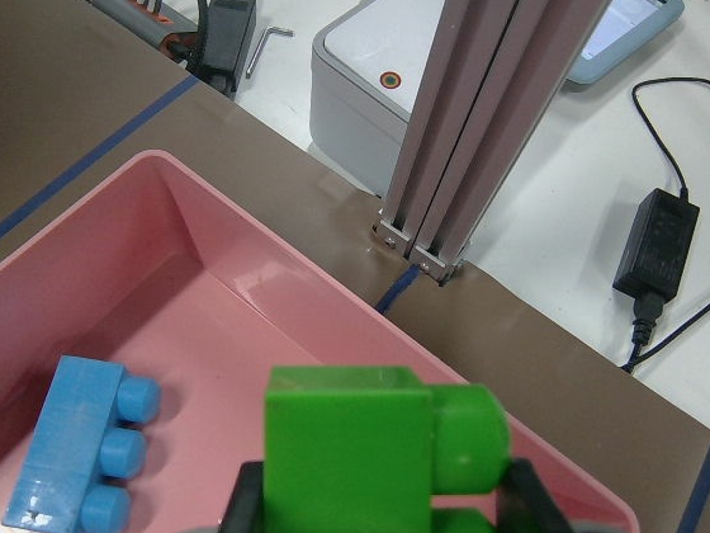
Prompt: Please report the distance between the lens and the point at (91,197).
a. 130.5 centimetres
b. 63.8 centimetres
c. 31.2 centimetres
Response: c

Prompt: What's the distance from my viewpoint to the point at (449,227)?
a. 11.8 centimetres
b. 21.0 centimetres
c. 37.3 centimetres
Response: c

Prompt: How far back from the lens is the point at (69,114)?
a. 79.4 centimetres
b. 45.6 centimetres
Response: b

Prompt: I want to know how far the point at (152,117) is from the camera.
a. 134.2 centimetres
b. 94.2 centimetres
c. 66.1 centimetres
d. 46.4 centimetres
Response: d

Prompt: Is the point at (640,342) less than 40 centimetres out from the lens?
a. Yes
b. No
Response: b

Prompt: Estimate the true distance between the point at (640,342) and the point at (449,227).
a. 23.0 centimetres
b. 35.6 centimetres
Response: a

